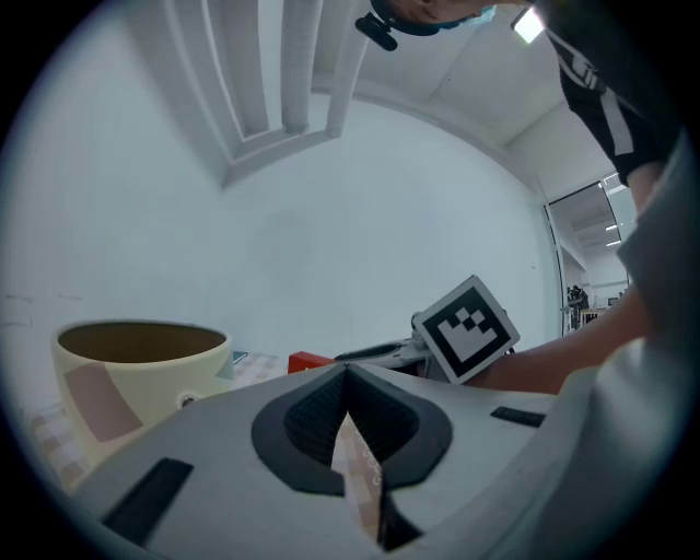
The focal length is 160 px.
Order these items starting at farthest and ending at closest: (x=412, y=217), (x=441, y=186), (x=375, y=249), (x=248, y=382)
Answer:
(x=441, y=186) → (x=412, y=217) → (x=375, y=249) → (x=248, y=382)

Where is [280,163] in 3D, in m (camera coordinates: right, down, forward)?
(-0.347, -0.572, 0.681)

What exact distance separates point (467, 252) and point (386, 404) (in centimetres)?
104.4

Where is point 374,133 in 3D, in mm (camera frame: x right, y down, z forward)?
(150, -920, 840)

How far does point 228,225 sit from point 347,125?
3.009 ft

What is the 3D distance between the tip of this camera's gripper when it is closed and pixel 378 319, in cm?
58.0

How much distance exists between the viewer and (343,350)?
2.025ft

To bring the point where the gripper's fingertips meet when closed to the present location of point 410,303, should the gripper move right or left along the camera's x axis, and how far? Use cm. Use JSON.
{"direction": "right", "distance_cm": 26.0}

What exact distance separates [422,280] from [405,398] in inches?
29.52

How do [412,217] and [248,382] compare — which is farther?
[412,217]

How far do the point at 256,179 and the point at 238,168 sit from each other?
0.446ft

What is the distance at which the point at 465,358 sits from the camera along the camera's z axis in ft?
0.331

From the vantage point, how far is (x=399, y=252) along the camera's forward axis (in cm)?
73.5

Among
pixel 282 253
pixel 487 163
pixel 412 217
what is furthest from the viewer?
pixel 487 163

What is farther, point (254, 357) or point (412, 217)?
point (412, 217)

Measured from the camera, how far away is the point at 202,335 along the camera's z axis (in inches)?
6.39

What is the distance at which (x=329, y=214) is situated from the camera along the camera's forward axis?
0.690 m

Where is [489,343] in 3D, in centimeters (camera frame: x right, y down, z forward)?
(10.2, 4.8, 9.6)

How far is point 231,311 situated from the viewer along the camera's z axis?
0.552 meters

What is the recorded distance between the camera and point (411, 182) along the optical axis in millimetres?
826

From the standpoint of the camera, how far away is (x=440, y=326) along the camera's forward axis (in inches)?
4.57

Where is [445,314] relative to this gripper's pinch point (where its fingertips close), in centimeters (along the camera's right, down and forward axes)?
(6.6, -2.6, 0.7)

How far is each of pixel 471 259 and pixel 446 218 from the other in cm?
28.8

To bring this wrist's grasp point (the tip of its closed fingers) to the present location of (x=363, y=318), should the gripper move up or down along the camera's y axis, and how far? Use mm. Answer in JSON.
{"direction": "down", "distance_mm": 109}

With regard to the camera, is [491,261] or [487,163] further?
[487,163]

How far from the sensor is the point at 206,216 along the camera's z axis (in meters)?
0.530

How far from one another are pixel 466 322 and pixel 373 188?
32.04 inches
